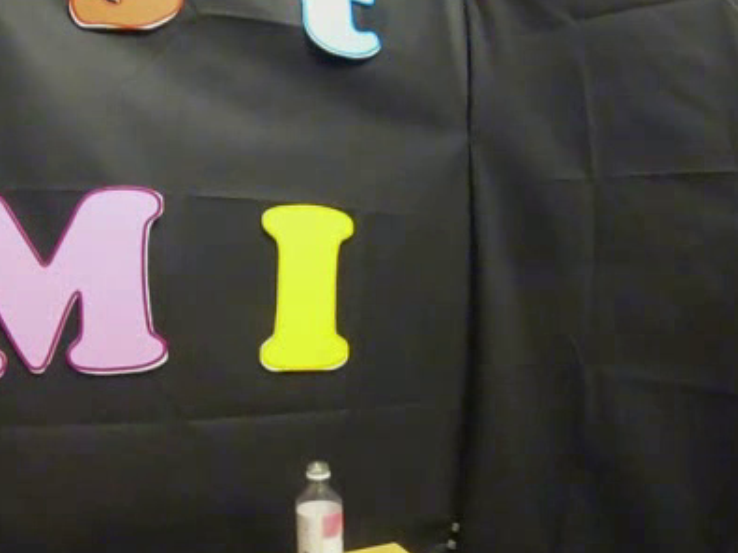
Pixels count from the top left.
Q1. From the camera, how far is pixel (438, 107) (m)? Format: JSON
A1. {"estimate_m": 1.25}

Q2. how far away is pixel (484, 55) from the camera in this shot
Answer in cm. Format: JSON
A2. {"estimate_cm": 124}

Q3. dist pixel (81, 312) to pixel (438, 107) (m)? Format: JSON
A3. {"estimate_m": 0.86}

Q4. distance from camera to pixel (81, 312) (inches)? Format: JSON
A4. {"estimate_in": 31}

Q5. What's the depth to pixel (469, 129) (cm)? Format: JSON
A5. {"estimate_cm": 128}

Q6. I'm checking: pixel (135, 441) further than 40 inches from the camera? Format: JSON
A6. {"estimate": false}

